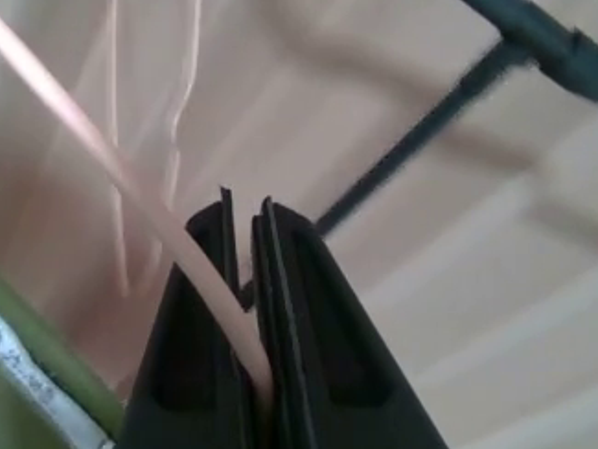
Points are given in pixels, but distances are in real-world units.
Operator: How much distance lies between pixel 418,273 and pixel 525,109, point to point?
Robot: 29.0 centimetres
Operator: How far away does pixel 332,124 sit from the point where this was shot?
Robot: 72.0 centimetres
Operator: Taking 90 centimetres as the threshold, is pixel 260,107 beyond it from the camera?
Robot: No
